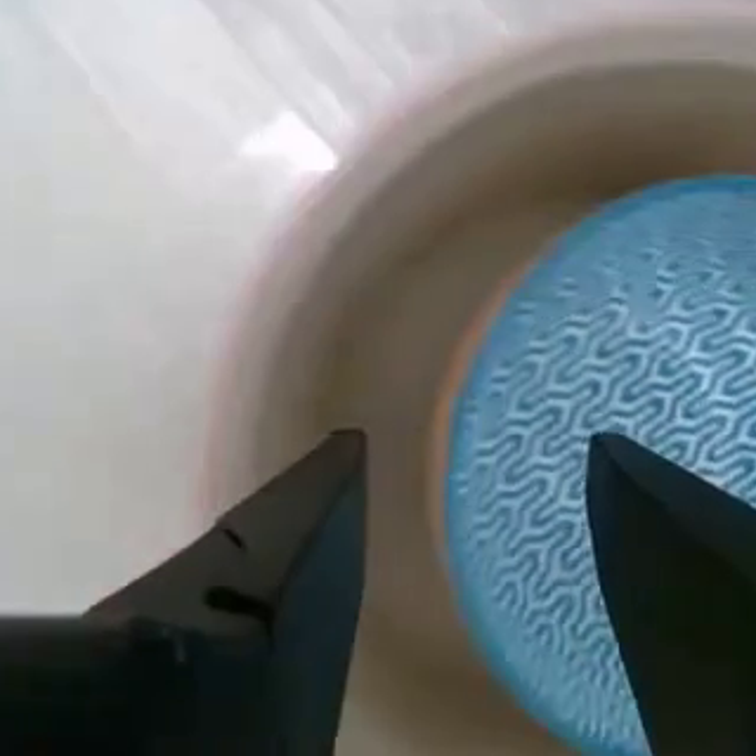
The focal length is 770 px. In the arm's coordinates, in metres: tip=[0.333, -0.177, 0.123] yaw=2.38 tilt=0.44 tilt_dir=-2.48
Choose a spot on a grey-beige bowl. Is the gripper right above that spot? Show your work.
Grey-beige bowl: pixel (674, 107)
Going straight down, the gripper lands at: (401, 428)
Error right in the picture ≈ 0.055 m
Error up in the picture ≈ 0.073 m
Picture right, in the arm's axes = (cos(yaw), sin(yaw)) = (cos(2.38), sin(2.38)) = (-0.724, 0.690)
Picture up, in the arm's axes = (-sin(yaw), cos(yaw)) = (-0.690, -0.724)
Move = error right * picture right + error up * picture up = 0.055 * (-0.724, 0.690) + 0.073 * (-0.690, -0.724) = (-0.090, -0.015) m
New position = tip + move = (0.333, -0.177) + (-0.090, -0.015) = (0.243, -0.192) m
Length of the move = sqrt((-0.090)^2 + (-0.015)^2) = 0.091 m
Lined up (within 0.02 m)? 0.091 >= 0.02, so no
